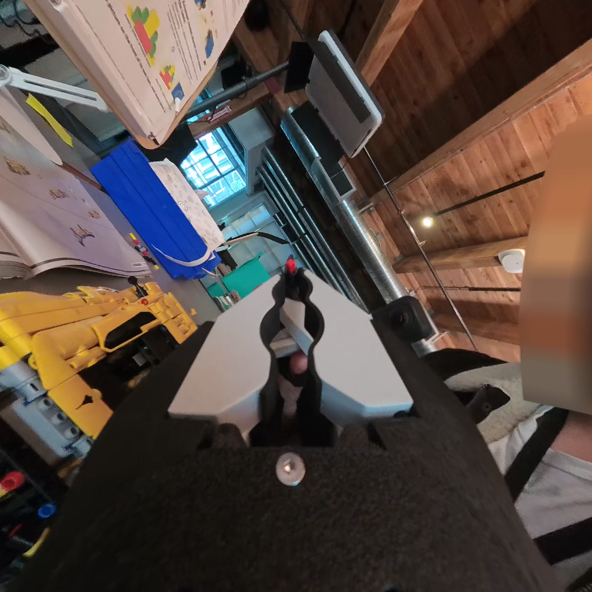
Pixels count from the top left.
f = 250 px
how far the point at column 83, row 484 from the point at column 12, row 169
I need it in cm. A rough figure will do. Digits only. 32
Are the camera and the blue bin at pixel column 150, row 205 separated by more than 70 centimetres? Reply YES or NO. NO.
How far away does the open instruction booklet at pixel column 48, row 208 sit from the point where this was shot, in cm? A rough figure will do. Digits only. 25
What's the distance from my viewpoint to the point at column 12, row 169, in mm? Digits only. 229
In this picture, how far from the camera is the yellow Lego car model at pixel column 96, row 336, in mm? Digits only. 131
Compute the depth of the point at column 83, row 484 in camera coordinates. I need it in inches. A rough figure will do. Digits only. 2
